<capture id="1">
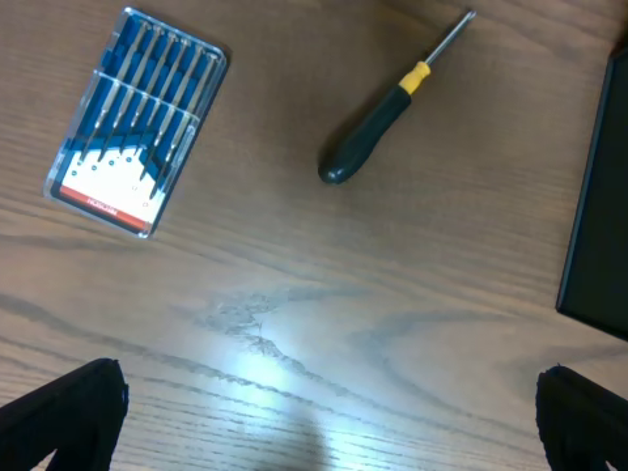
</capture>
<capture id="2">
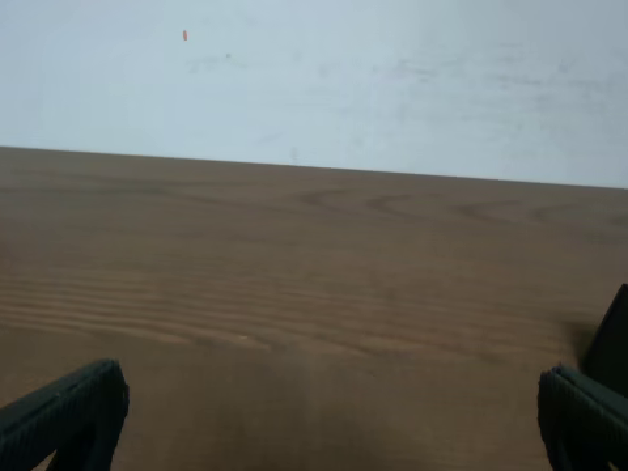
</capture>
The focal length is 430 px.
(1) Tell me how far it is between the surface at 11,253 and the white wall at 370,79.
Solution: Straight line: 433mm.
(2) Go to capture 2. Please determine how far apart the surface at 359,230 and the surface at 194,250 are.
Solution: roughly 175mm
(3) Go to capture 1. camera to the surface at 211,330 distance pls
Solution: Around 289mm.
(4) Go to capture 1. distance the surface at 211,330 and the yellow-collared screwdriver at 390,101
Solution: I get 191mm.
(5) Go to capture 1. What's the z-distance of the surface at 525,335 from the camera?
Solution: It's 286mm away.
